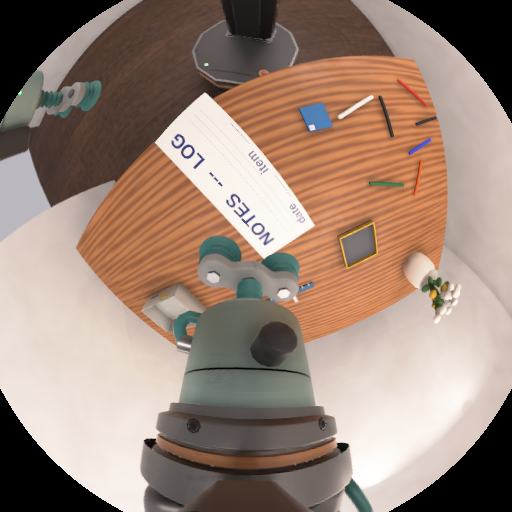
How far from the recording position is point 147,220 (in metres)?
0.448

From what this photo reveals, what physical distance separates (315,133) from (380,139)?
0.203 meters

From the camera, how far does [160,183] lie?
0.392 meters

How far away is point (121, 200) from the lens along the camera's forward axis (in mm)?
406

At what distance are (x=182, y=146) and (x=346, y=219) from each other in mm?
488

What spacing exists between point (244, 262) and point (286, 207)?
0.361 metres

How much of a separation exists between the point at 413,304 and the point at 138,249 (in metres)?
1.802

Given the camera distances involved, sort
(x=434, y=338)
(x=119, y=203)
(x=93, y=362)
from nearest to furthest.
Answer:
(x=119, y=203)
(x=93, y=362)
(x=434, y=338)

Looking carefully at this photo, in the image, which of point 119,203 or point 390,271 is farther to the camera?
point 390,271

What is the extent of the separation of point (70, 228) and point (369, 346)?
6.953 ft

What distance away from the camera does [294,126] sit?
1.064 ft

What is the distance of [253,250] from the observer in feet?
1.670

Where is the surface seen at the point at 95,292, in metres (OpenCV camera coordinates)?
(-0.880, 0.200, 0.648)

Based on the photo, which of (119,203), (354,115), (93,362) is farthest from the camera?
(93,362)

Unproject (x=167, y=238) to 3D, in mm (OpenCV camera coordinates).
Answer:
(-271, -54, 483)

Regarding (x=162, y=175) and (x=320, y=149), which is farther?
(x=162, y=175)

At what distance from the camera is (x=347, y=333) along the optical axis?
116.5 cm

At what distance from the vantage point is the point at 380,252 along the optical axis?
0.514 m

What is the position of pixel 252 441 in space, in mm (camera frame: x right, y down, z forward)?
(-1, 39, 21)

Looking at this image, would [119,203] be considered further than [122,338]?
No

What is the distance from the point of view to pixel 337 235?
479 millimetres

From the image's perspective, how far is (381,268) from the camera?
1.818 feet

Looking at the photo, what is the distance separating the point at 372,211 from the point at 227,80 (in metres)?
0.894
